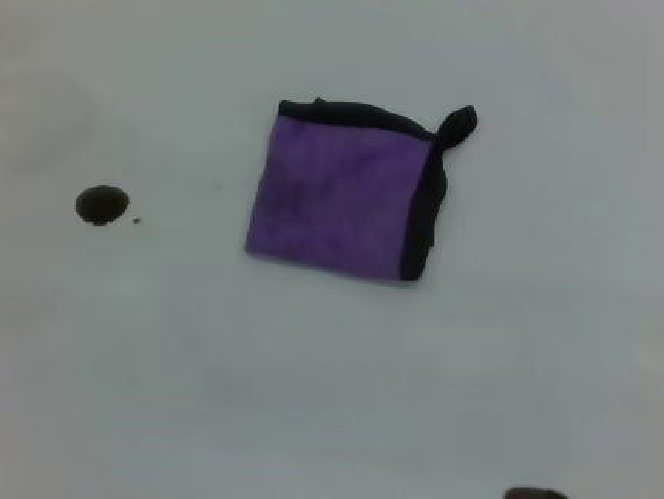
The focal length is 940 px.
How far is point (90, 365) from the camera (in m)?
0.538
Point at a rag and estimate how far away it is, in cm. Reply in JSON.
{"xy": [338, 196], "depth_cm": 58.2}
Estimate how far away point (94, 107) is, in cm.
64.3
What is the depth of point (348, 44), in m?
0.664
